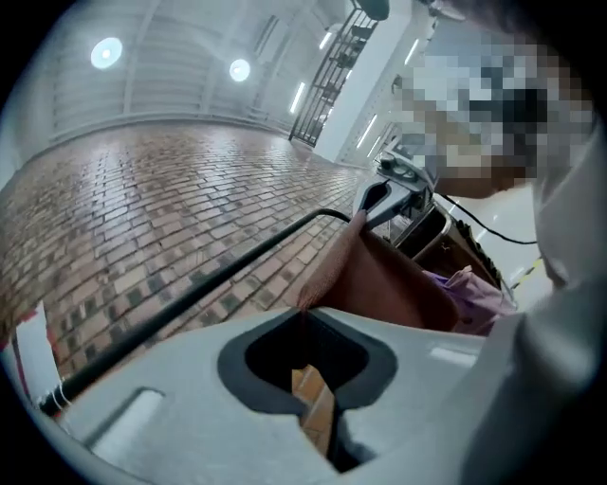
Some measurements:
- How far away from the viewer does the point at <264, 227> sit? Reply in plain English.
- About 0.63 m from the camera.
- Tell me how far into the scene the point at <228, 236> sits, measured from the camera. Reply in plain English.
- About 0.52 m.
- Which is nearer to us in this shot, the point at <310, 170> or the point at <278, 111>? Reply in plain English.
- Pretty sure it's the point at <310, 170>.
